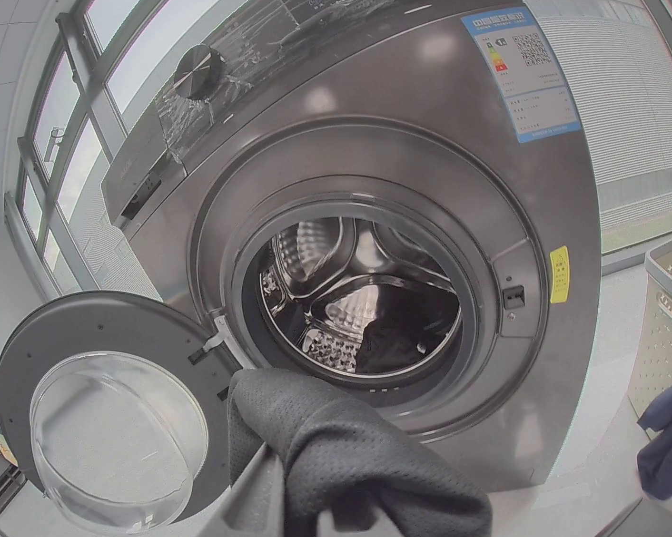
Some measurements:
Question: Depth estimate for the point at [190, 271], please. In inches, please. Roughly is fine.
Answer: 13 in or so.

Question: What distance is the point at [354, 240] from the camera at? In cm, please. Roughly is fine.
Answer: The camera is 54 cm from the point at [354, 240].

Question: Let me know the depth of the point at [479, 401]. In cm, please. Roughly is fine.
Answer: About 27 cm from the camera.

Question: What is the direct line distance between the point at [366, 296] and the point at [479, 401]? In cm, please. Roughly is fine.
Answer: About 36 cm.

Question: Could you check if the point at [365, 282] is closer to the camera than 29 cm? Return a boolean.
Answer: False

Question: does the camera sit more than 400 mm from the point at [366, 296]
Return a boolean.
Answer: True

